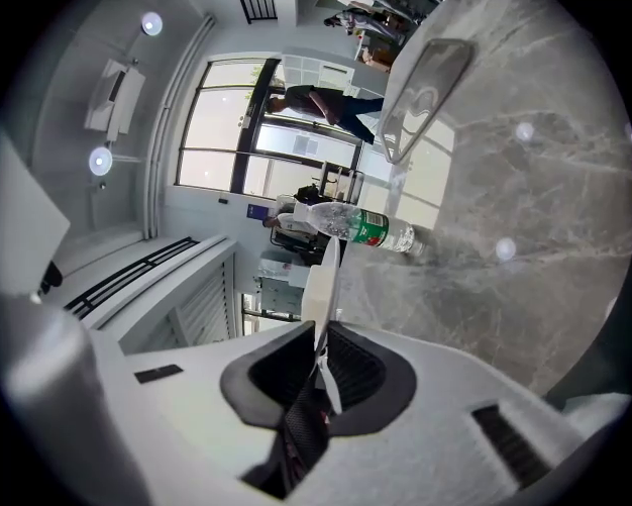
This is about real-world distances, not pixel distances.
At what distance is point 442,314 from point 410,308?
7.4 cm

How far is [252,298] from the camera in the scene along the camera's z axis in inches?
174.04

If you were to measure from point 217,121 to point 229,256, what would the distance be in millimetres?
3440

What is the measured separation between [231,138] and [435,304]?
4544 mm

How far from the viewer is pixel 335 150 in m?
3.17

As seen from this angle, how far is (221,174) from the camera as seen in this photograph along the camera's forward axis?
321.0 cm

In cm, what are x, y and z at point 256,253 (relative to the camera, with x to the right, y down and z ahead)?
(-142.6, 0.4, 356.5)

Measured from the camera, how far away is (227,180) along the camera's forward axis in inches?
128.91

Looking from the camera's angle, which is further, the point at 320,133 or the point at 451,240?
the point at 320,133

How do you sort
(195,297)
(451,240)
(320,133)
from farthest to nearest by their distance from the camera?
(320,133), (195,297), (451,240)

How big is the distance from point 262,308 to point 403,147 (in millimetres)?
3979

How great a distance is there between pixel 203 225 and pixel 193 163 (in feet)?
5.78

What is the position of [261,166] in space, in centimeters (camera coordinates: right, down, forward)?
(-128.5, -204.3, 321.0)

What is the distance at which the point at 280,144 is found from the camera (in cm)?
307.4

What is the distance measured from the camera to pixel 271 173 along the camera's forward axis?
3.28 meters

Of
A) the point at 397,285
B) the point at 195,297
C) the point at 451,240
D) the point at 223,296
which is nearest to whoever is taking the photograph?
the point at 451,240

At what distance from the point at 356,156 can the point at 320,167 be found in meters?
0.93

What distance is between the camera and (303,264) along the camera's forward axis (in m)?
3.24

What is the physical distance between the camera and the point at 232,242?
3344 mm

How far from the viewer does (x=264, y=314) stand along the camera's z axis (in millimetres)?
4650

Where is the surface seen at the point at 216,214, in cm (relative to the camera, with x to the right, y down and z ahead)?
(-237.6, -90.1, 323.0)

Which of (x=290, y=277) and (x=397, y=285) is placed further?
(x=290, y=277)

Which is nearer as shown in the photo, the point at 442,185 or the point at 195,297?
the point at 442,185
